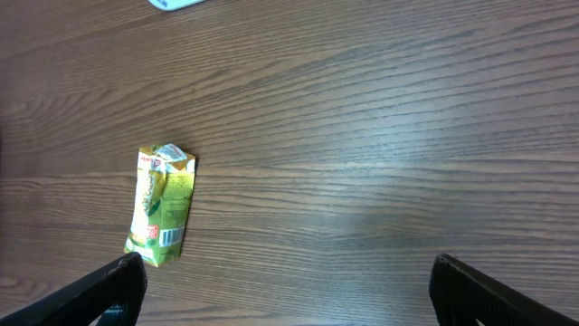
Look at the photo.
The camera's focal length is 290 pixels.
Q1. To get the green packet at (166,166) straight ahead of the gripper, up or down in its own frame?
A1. down

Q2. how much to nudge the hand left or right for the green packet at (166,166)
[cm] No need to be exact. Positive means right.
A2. -14

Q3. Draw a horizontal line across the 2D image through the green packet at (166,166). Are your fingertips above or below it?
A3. below

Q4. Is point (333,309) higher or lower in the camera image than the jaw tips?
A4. lower

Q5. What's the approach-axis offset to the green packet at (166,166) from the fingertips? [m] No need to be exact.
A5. 0.23

